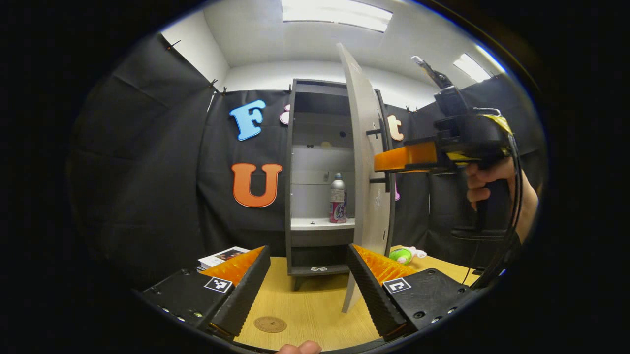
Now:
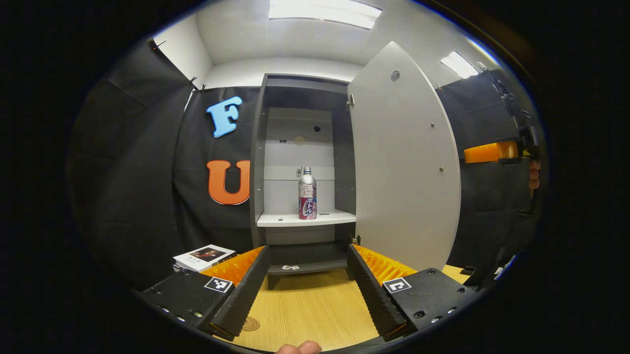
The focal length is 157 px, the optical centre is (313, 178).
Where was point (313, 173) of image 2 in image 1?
[344, 178]
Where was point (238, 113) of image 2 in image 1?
[262, 116]
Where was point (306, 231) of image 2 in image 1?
[334, 234]
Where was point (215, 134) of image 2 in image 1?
[240, 138]
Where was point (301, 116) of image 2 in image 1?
[327, 121]
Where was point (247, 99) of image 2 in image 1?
[270, 102]
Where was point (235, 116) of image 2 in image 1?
[259, 119]
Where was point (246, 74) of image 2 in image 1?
[267, 78]
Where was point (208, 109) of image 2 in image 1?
[231, 112]
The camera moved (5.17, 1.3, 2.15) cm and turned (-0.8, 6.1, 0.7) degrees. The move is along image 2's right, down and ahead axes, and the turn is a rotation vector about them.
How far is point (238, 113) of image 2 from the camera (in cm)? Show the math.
Same point in image 1: (262, 116)
Lens distortion: too large to triangulate
Depth ~ 88.3 cm
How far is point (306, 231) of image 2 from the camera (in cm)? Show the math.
Same point in image 1: (334, 234)
Lens distortion: too large to triangulate
Depth ~ 70.0 cm
